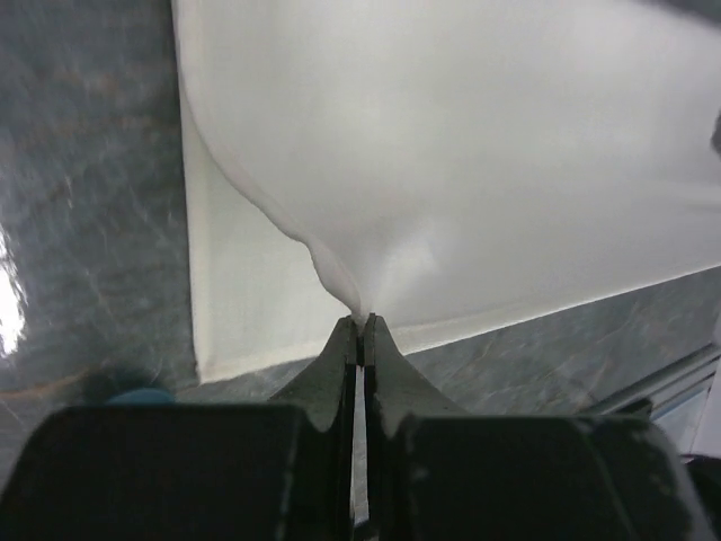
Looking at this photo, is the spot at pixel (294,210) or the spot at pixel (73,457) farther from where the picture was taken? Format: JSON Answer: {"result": "spot at pixel (294,210)"}
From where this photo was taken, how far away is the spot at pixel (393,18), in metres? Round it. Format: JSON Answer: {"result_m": 0.23}
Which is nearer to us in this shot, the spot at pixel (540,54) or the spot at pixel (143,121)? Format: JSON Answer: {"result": "spot at pixel (143,121)"}
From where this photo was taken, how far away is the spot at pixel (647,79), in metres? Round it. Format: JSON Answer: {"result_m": 0.36}
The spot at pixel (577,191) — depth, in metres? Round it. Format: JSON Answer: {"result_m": 0.36}
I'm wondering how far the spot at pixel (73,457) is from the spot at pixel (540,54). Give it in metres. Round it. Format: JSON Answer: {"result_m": 0.33}
